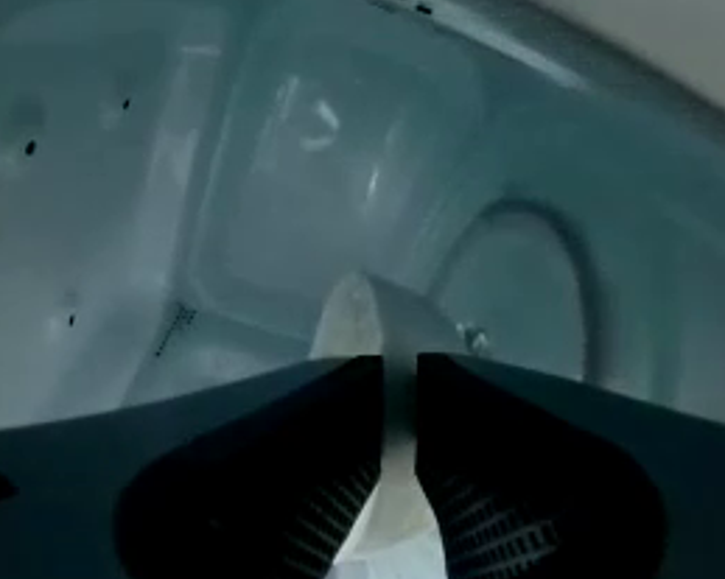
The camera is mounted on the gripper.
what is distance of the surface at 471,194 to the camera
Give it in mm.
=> 262
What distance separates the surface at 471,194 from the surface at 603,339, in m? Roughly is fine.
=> 0.15
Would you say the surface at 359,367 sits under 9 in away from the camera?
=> yes
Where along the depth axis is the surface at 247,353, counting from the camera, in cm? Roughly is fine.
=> 37
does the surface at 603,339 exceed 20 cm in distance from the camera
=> no
